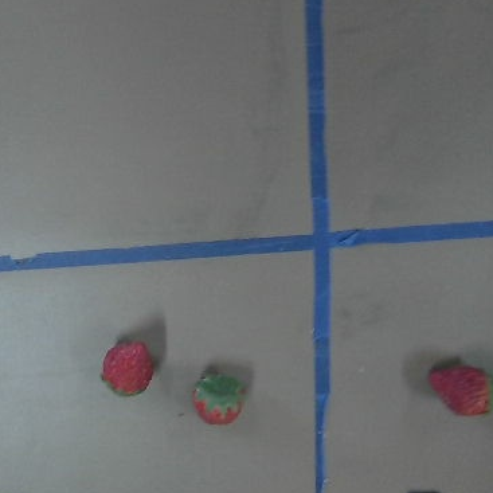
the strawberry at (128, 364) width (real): 3.0 cm
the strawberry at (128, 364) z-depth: 37.0 cm
